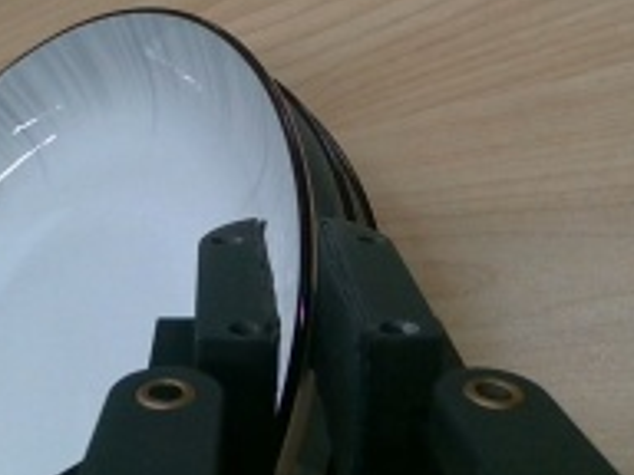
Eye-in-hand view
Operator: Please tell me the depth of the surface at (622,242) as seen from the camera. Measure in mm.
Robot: 149mm
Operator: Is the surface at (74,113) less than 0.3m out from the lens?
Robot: yes
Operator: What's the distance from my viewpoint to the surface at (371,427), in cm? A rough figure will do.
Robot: 8cm
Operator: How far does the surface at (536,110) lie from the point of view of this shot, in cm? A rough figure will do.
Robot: 17cm
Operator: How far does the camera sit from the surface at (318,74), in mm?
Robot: 211mm
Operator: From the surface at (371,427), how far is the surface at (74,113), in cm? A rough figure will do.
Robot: 15cm
